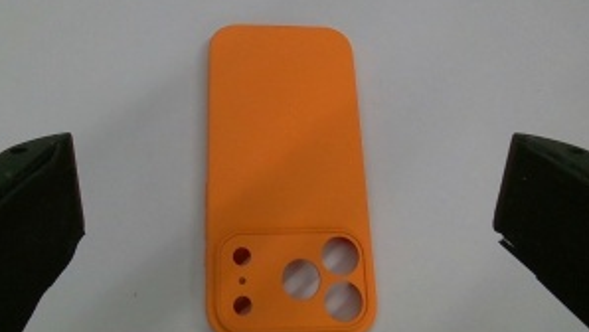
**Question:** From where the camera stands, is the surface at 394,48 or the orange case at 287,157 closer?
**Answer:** orange case at 287,157

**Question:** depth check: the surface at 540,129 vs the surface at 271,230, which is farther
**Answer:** surface at 540,129

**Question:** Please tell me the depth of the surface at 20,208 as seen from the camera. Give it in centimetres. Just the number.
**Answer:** 5.8

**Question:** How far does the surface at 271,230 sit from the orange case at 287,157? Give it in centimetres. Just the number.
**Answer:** 3.5

